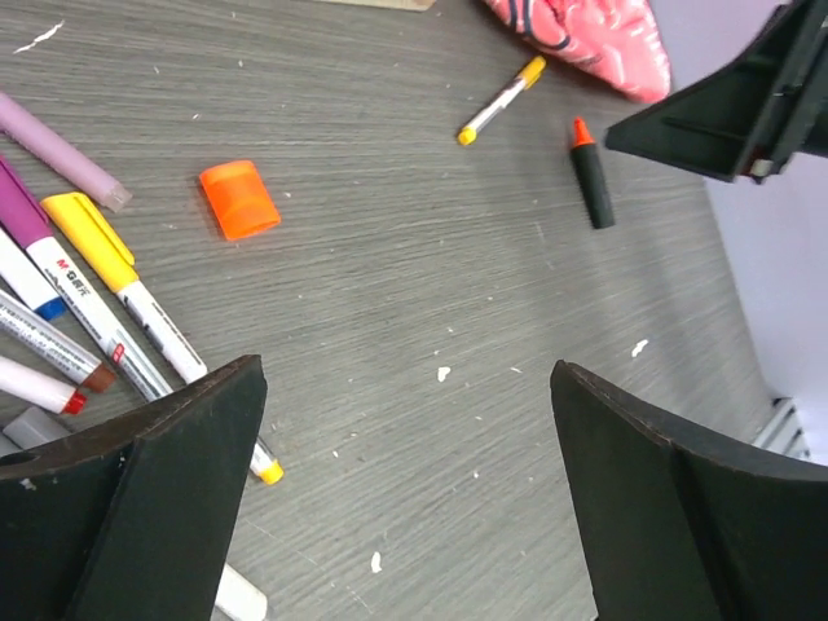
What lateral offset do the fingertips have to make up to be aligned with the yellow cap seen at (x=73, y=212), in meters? left by 0.124 m
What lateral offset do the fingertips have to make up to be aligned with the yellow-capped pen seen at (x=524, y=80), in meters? right by 0.088 m
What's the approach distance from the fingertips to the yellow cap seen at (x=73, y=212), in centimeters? 6.4 cm
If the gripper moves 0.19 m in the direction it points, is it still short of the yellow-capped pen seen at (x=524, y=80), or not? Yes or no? yes
